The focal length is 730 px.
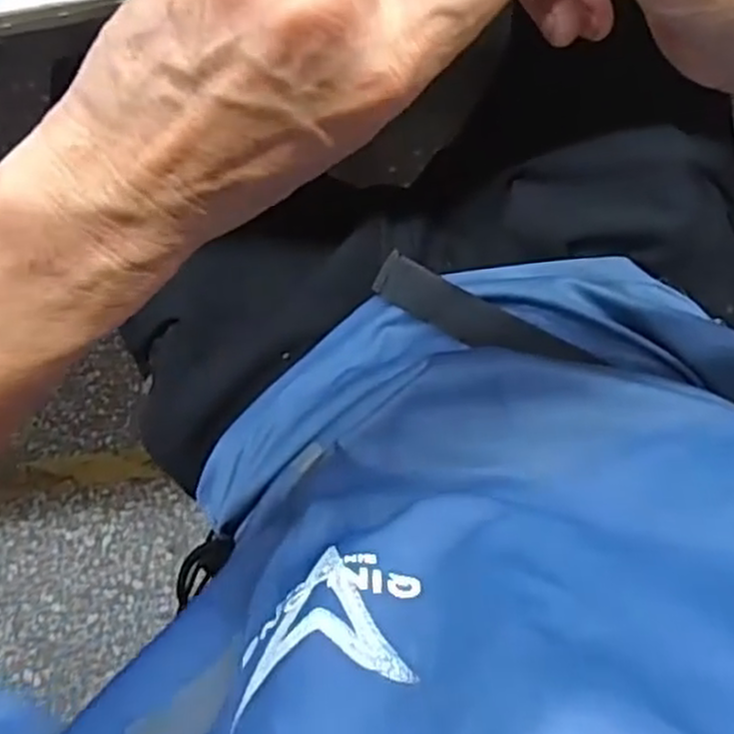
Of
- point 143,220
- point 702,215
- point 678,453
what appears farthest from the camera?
point 702,215

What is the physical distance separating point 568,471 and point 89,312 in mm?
209

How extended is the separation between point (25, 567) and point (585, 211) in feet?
3.184

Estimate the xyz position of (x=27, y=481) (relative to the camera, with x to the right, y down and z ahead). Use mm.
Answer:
(-467, 137, 1067)

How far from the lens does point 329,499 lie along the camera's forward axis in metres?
0.345

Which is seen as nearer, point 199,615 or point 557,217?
point 199,615

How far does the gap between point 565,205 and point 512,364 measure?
0.374 ft

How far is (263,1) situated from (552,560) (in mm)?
205

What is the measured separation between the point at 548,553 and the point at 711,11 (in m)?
0.182

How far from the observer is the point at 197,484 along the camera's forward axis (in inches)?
17.75

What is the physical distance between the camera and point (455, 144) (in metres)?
0.502

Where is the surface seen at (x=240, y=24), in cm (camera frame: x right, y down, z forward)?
(-2.9, -7.9, 15.3)

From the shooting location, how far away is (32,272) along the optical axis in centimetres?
18.7

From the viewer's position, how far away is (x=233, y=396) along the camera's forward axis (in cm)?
44.6

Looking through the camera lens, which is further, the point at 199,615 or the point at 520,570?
the point at 199,615

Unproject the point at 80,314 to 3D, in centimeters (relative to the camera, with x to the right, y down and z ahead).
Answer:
(-7.7, -1.6, 19.7)

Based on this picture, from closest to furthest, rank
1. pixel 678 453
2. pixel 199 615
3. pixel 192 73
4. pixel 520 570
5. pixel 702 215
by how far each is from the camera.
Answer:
pixel 192 73 < pixel 520 570 < pixel 678 453 < pixel 199 615 < pixel 702 215

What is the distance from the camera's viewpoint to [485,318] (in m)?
0.391

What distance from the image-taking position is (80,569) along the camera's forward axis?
1.092 m

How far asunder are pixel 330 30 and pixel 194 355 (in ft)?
1.034

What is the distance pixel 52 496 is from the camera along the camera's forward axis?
1.070 meters

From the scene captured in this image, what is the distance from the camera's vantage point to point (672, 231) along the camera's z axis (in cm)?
40.2
